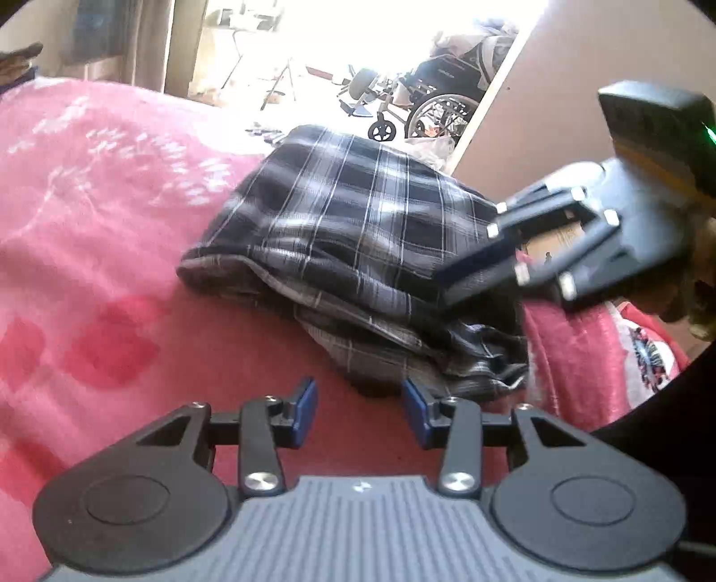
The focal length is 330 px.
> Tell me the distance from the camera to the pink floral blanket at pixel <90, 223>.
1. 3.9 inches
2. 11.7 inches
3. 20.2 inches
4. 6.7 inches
4
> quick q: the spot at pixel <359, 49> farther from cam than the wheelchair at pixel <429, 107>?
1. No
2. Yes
2
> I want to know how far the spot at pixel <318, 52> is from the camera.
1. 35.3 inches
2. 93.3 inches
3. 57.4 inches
2
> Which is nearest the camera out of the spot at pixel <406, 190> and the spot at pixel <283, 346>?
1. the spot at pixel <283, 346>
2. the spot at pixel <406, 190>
1
